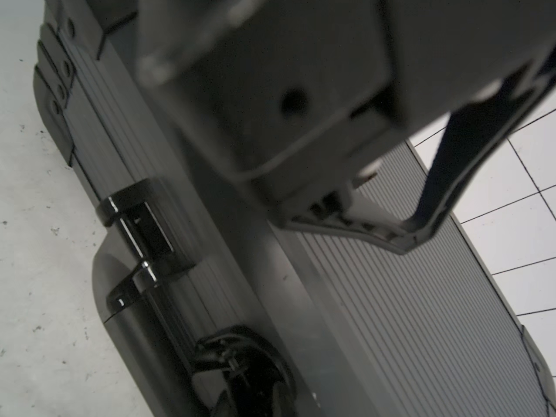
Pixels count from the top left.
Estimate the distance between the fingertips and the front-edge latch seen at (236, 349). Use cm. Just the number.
1.8
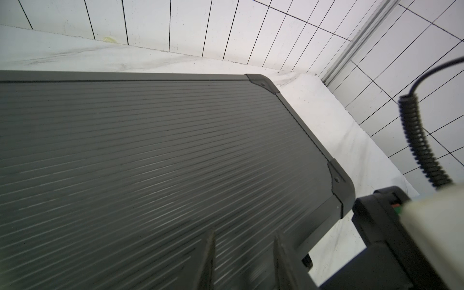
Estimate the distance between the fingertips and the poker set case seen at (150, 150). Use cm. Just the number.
8.2
